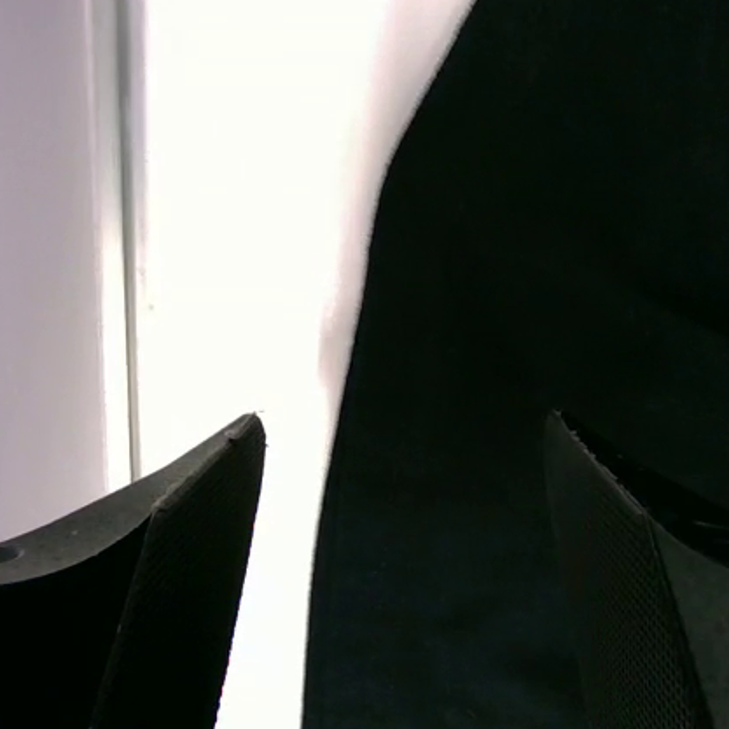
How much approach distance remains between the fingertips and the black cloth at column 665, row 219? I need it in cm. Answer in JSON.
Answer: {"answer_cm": 3.0}
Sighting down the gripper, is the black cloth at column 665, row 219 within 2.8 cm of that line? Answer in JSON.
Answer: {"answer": false}
